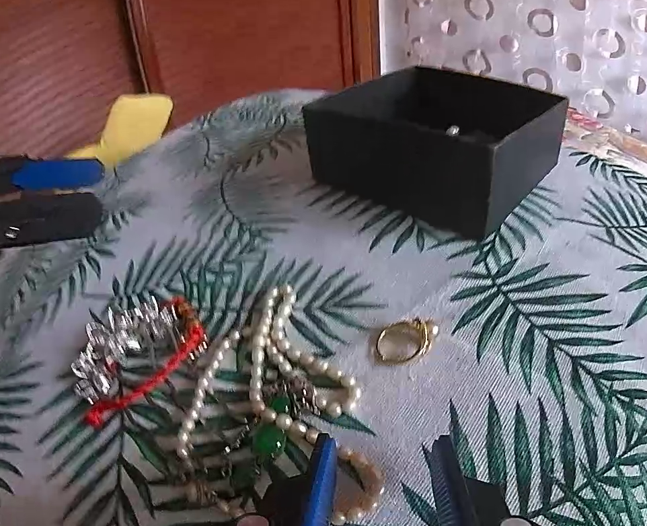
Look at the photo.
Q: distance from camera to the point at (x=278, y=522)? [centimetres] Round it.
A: 7
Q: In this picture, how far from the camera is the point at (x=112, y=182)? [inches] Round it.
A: 15
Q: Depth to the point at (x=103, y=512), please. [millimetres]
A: 123
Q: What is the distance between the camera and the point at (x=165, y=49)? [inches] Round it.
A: 33
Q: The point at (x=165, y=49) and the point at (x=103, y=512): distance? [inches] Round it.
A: 39
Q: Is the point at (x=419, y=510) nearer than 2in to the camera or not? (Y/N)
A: N
